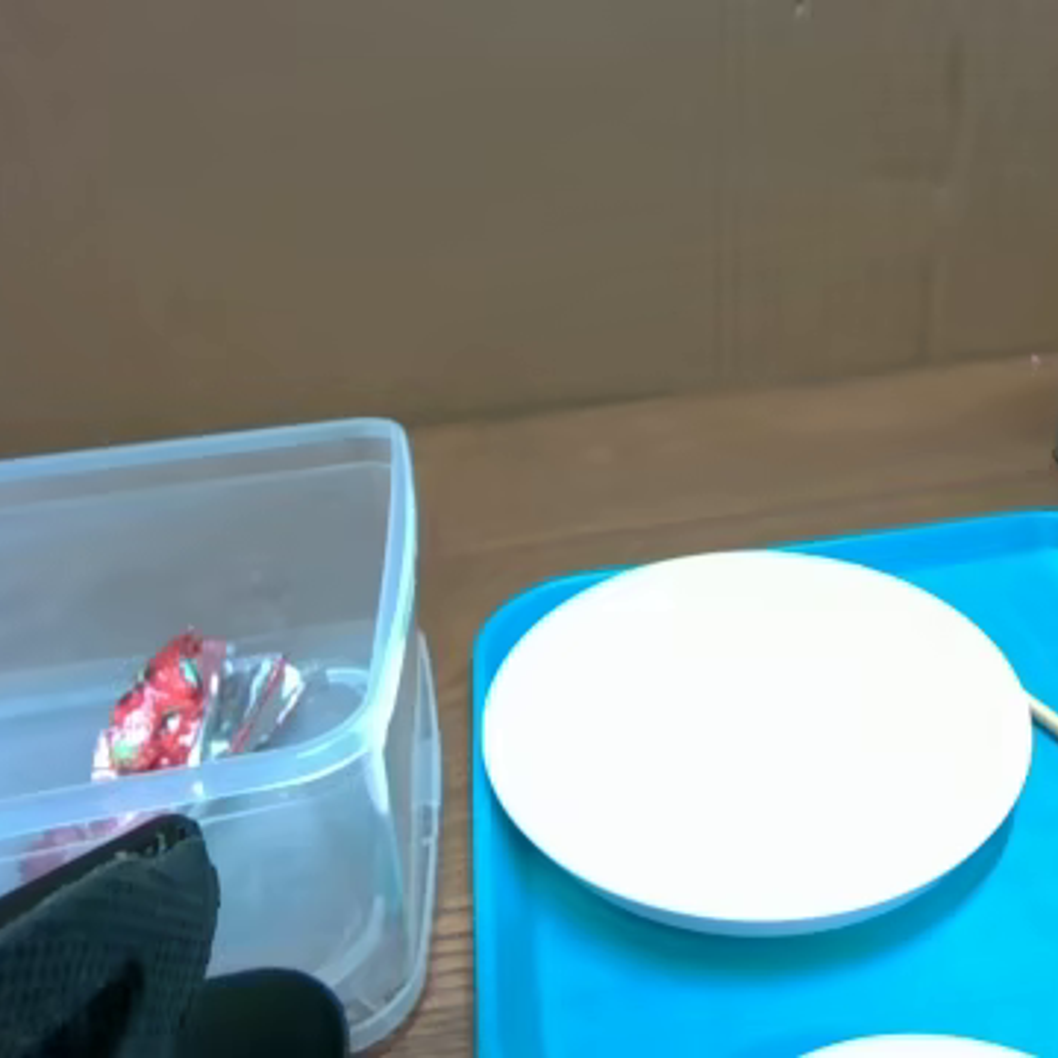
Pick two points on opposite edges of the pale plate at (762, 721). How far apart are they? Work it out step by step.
Actual span ≈ 17.9 cm
Edges: (483, 743), (1030, 743)
Apparent span = 1030 − 483 = 547 px
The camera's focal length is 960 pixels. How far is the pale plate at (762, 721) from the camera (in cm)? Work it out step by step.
Distance from the camera = focal length × actual span / apparent span = 960 × 17.9 / 547 = 31.4 cm
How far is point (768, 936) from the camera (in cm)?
25.7
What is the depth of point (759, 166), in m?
0.566
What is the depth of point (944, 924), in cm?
27.3
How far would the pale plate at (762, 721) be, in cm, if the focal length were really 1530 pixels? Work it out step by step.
Distance from the camera = focal length × actual span / apparent span = 1530 × 17.9 / 547 = 50.1 cm
